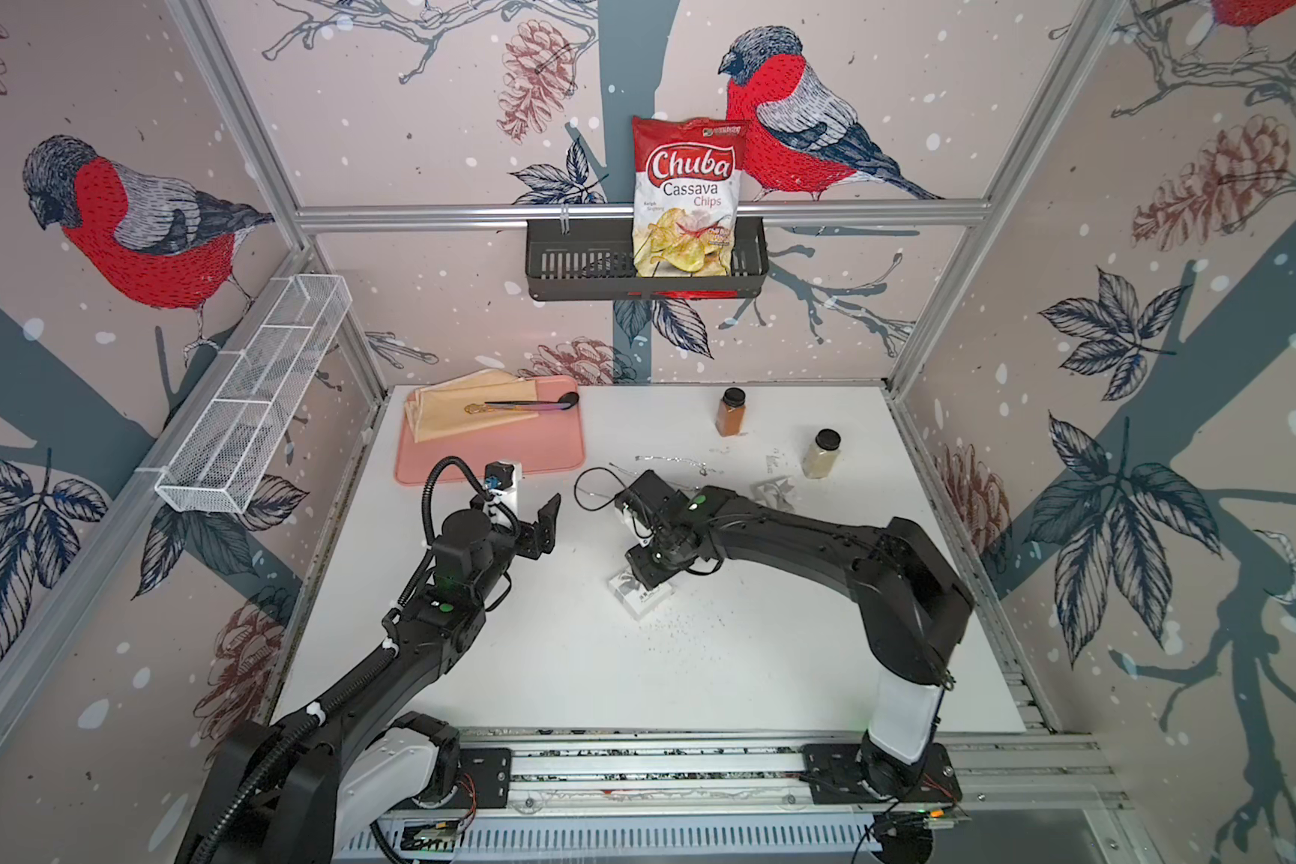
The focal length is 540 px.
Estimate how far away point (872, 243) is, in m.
1.011
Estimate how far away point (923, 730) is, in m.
0.587
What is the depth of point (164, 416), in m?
0.700
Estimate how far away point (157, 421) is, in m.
0.693
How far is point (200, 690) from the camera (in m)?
0.765
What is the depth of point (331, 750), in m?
0.434
